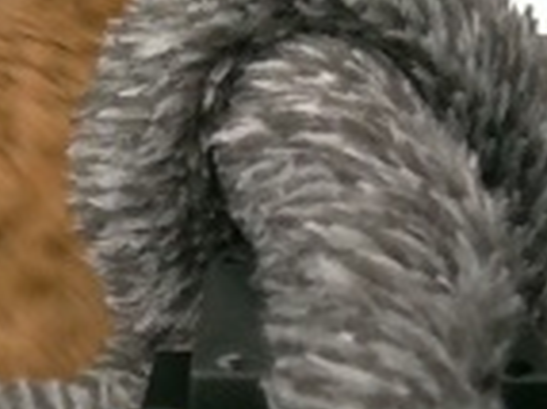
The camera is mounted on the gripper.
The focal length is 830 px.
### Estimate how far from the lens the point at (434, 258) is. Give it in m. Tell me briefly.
Estimated at 0.078 m.

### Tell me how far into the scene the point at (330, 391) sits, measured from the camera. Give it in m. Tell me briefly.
The camera is 0.071 m from the point at (330, 391).

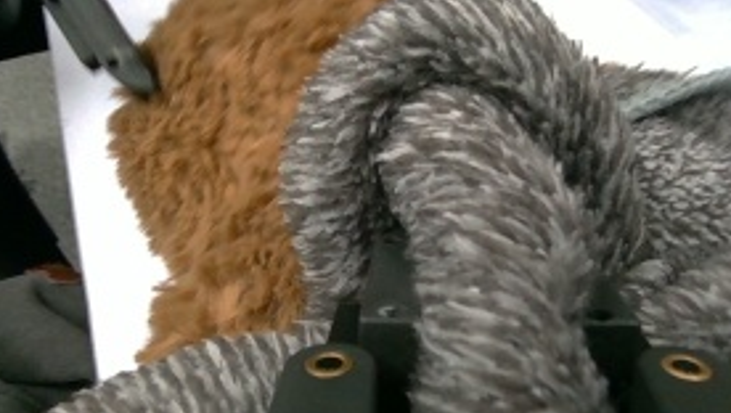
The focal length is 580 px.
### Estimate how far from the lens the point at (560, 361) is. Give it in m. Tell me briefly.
Estimated at 0.067 m.

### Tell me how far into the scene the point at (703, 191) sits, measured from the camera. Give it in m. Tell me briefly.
The camera is 0.106 m from the point at (703, 191).

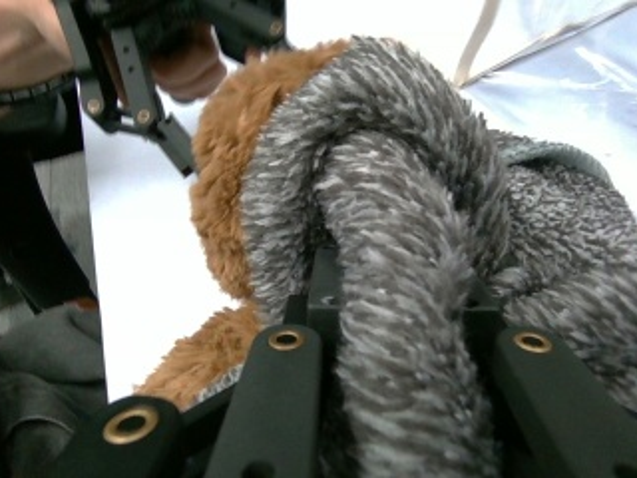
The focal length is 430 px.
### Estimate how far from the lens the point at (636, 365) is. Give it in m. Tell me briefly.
Estimated at 0.081 m.

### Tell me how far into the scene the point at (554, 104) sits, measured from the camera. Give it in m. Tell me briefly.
The camera is 0.306 m from the point at (554, 104).

